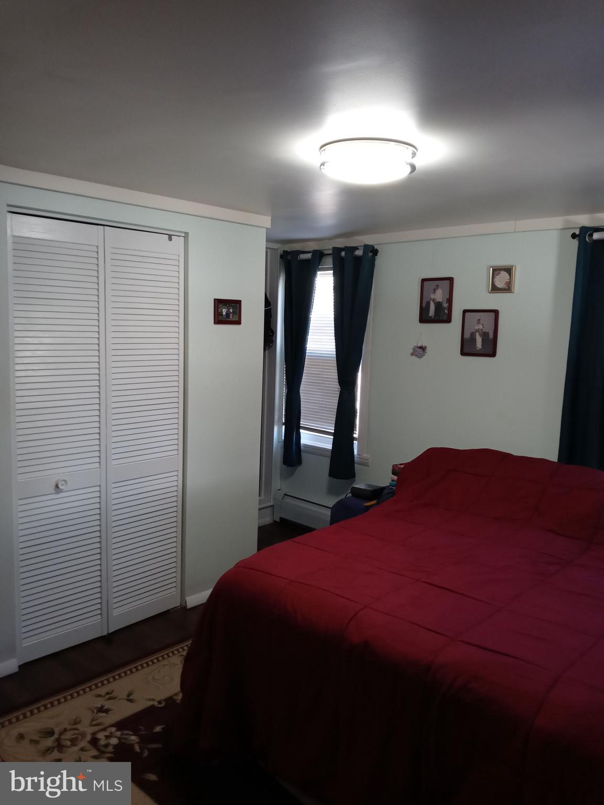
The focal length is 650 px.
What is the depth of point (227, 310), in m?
3.562
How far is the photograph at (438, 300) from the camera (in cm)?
408.7
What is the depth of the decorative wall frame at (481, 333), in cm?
389.8
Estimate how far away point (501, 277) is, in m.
3.767
